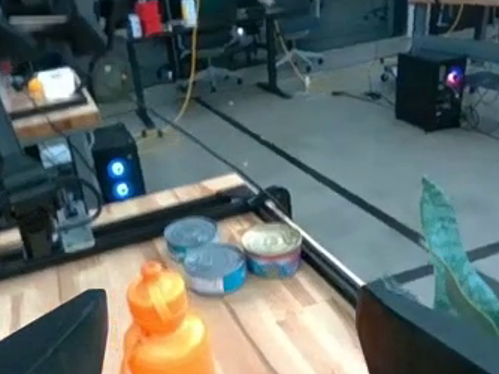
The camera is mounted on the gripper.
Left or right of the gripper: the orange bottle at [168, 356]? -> left
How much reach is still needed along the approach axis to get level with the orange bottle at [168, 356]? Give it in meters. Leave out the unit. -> 0.228
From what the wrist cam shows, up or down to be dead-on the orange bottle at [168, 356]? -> down
